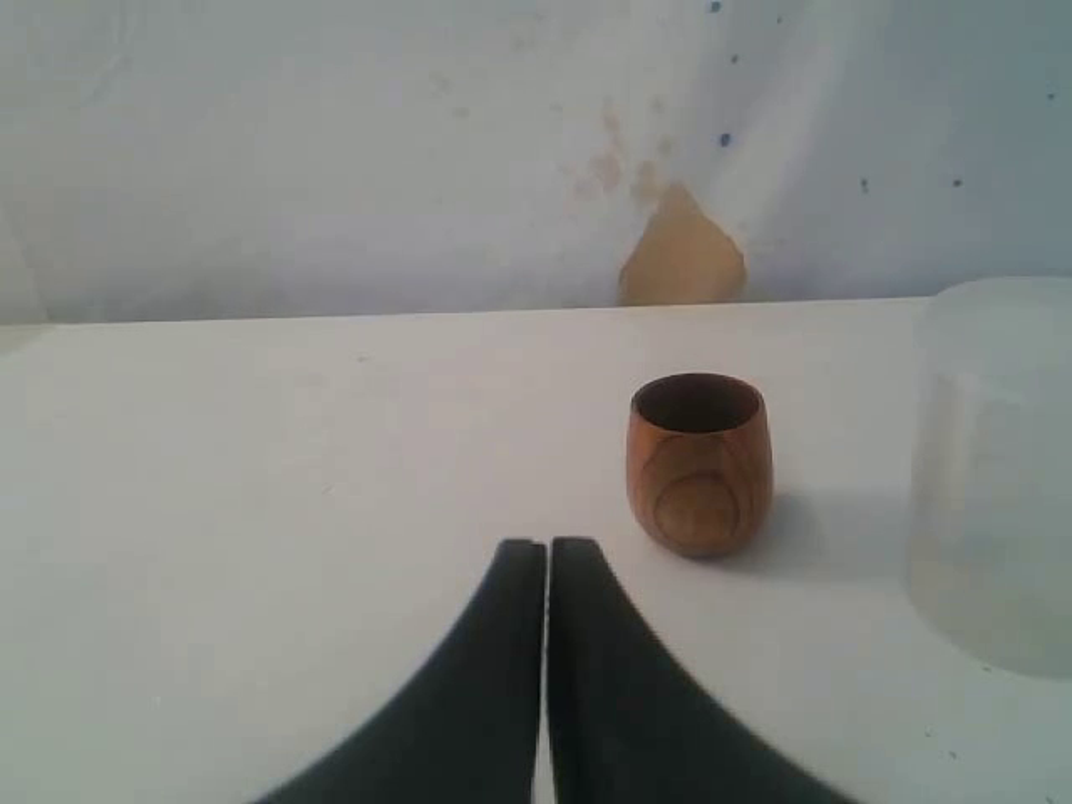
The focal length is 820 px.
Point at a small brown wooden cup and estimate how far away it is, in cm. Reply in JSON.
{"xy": [697, 451], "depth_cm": 38.7}
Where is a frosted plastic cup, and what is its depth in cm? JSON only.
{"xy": [992, 468], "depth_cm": 46.9}
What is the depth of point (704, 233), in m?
0.743
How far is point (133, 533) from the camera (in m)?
0.489
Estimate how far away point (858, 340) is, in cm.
64.9
